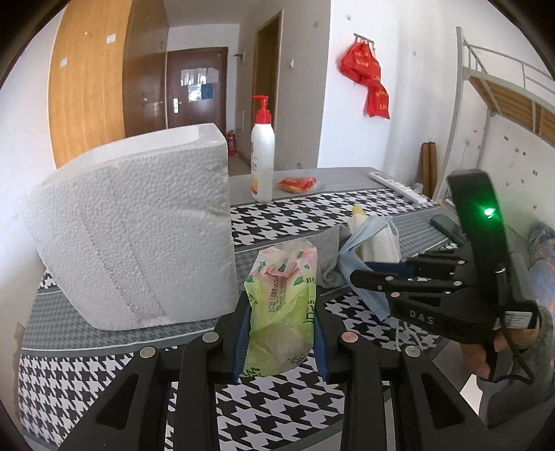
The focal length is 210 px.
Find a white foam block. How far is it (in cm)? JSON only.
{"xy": [135, 236], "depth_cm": 11.9}
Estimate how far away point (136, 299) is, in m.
0.148
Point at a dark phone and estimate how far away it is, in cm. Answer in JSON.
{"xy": [449, 227], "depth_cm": 35.6}
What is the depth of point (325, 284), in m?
0.233
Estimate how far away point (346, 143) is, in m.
1.415
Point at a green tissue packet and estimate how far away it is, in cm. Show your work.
Pixel: (282, 305)
Endpoints: (250, 307), (314, 309)
Span in pixels = √((314 - 250)² + (309 - 307)²) = 64 px
Actual span ≈ 3.2 cm
Distance = focal length · actual span / span in pixels = 210 · 3.2 / 64 = 10.5 cm
